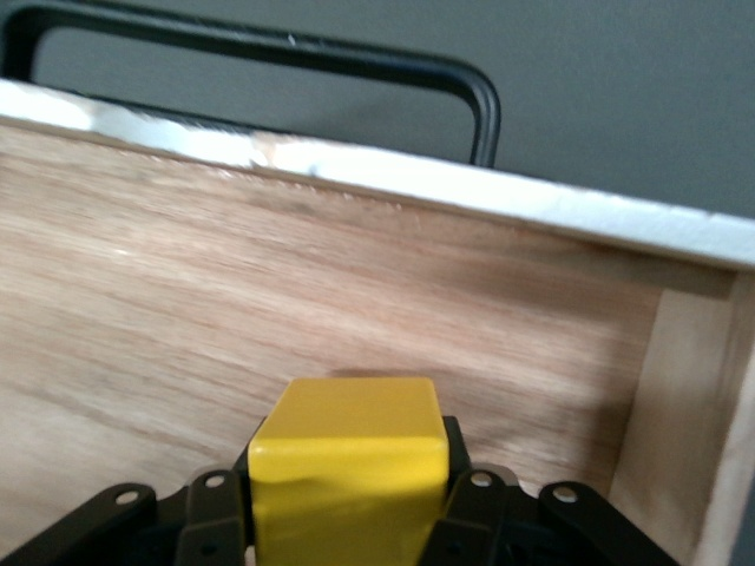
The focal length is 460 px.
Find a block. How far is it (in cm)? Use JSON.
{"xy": [347, 466], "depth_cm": 11.1}
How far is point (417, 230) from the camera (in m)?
0.169
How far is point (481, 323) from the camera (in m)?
0.172
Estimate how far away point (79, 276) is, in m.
0.181
